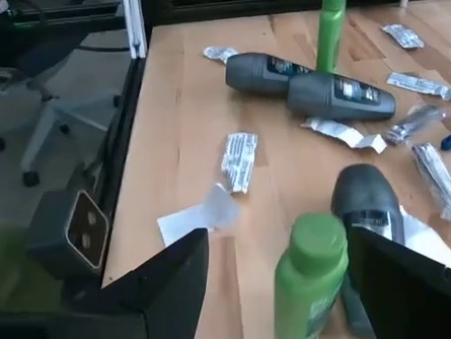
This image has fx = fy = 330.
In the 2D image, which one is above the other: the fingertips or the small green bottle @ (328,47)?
the small green bottle @ (328,47)
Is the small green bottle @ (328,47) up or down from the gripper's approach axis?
up
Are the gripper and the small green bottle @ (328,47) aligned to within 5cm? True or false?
false
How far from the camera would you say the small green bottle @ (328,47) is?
approx. 34.9cm
